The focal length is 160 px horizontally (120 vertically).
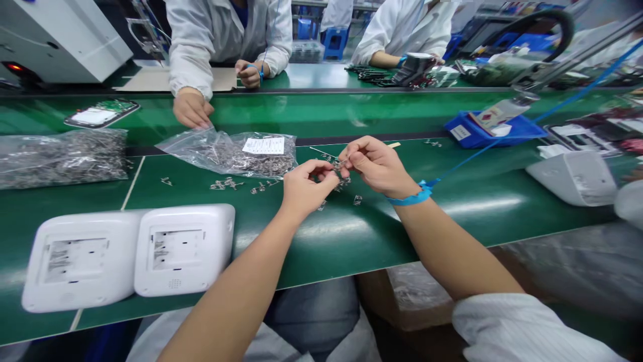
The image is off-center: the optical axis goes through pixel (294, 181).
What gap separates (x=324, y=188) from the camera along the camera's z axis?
0.229 meters

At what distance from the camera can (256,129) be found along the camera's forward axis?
1.046 meters

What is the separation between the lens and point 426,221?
0.733 feet

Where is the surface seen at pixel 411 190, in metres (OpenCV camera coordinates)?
(0.167, 0.017, 0.225)

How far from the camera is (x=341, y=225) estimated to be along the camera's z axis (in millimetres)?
294

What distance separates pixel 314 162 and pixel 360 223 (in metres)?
0.182

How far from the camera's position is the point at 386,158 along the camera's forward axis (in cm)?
21.6

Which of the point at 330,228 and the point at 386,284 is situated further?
the point at 386,284

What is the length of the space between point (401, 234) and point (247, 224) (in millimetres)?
290

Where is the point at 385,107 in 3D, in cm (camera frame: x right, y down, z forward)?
(60.9, -66.1, 105.9)

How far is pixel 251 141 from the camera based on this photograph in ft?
1.124

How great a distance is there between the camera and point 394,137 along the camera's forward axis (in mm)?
1312

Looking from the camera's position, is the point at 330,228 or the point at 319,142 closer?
the point at 330,228

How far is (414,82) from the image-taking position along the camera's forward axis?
0.641 meters

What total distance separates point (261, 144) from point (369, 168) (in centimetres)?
22.0

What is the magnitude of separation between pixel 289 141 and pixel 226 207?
0.232m

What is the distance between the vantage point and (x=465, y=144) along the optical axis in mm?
450

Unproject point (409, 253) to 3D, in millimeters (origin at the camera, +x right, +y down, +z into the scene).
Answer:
(199, 164, 273)

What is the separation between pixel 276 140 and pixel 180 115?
8.00 inches

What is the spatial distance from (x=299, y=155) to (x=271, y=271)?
0.957 feet
